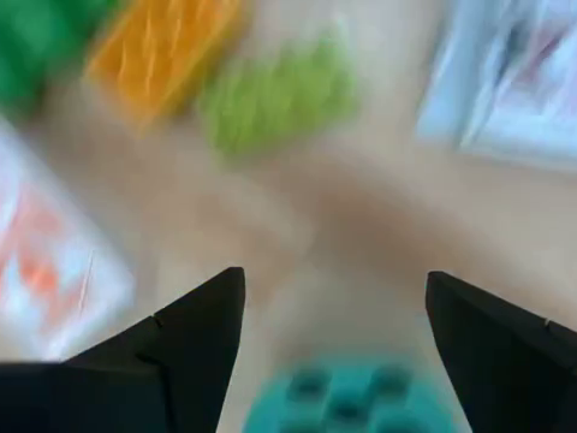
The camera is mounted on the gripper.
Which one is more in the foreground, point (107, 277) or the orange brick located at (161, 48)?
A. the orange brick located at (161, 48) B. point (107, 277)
A
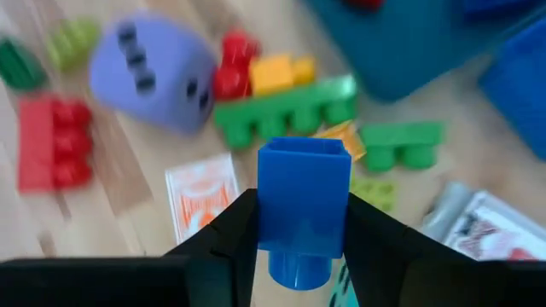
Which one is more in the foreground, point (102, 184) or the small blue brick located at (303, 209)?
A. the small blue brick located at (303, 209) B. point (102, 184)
A
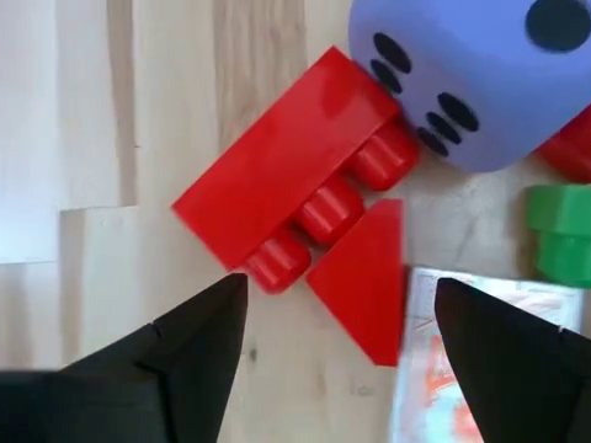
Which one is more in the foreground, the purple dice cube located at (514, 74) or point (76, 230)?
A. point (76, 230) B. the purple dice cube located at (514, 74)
B
